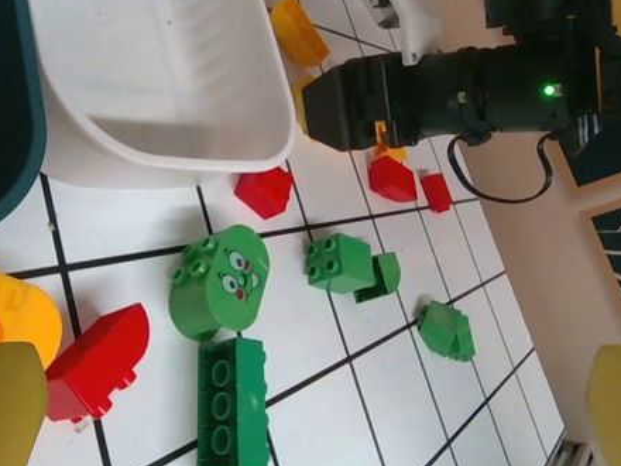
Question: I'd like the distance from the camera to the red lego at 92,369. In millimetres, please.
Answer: 224 mm or so.

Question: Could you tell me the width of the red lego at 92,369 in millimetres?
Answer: roughly 28 mm

